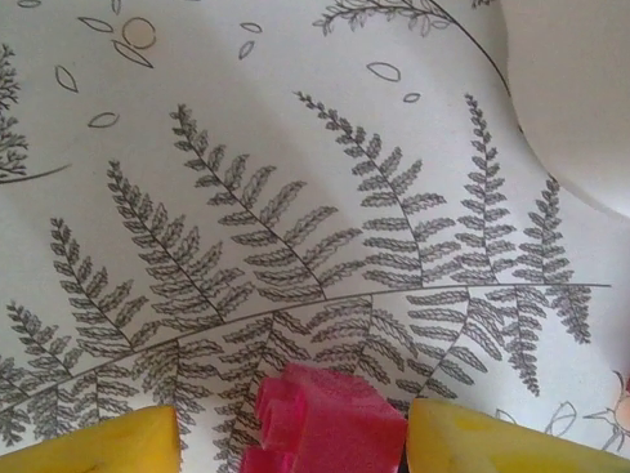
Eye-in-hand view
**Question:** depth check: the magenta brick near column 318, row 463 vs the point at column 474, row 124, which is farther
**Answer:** The point at column 474, row 124.

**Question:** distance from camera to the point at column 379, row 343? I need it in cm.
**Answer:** Approximately 12.4 cm.

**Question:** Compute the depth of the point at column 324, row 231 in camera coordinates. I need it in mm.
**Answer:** Approximately 122 mm.

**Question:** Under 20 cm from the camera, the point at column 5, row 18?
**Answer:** Yes.

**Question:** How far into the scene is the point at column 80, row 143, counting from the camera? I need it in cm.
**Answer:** Approximately 11.0 cm.

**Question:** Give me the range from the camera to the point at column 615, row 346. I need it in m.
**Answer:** Approximately 0.138 m.

